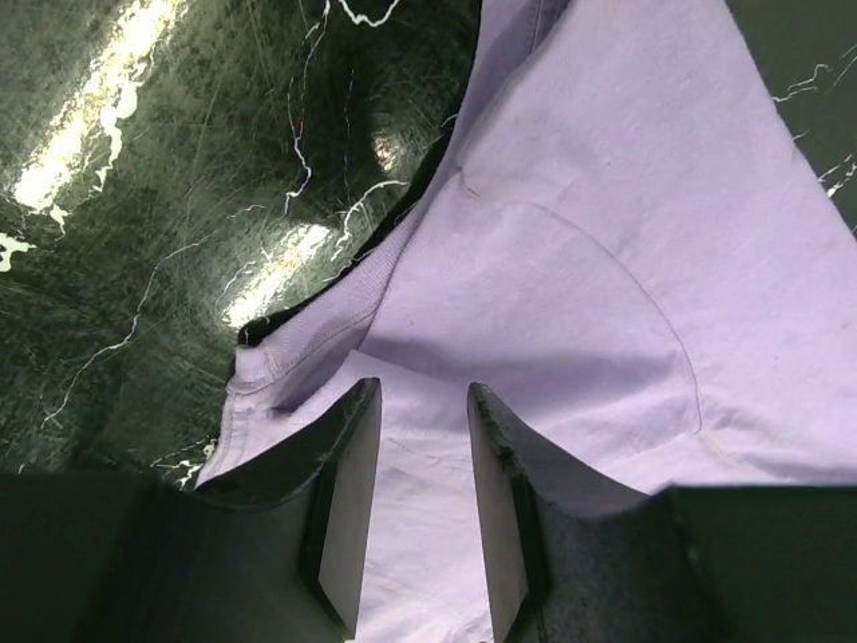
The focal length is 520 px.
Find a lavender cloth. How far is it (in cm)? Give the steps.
Position in the image: (630, 257)
Edge pixels: (221, 435), (814, 177)
Size in pixels = √((814 − 221)² + (435 − 177)²) = 647 px
True size ≈ 27.9 cm
Distance = focal length × true size ÷ size in pixels = 520 × 27.9 ÷ 647 = 22.4 cm
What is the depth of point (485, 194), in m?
0.196
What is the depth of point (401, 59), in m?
0.165
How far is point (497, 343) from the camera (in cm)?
23.1
